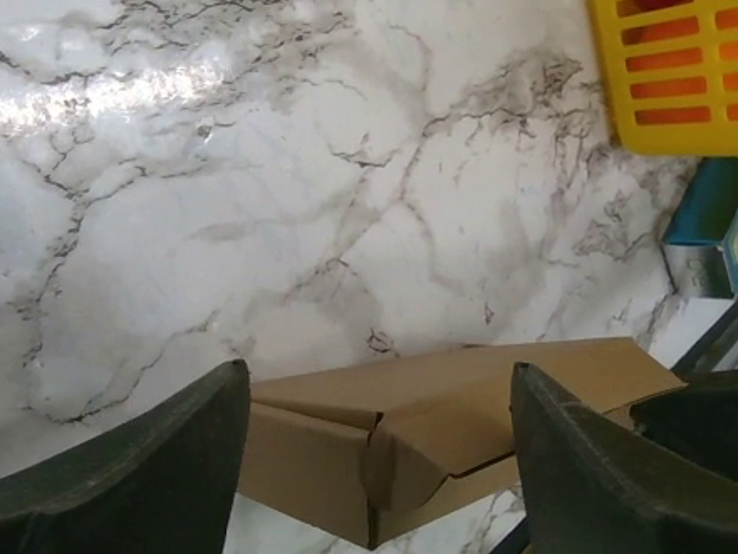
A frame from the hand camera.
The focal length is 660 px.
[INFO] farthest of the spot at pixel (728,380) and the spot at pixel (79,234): the spot at pixel (728,380)
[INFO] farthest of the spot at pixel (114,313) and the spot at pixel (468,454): the spot at pixel (114,313)
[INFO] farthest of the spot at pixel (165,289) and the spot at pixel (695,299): the spot at pixel (695,299)
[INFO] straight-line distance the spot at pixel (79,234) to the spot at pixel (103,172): 1.9 centimetres
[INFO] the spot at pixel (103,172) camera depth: 18.6 centimetres
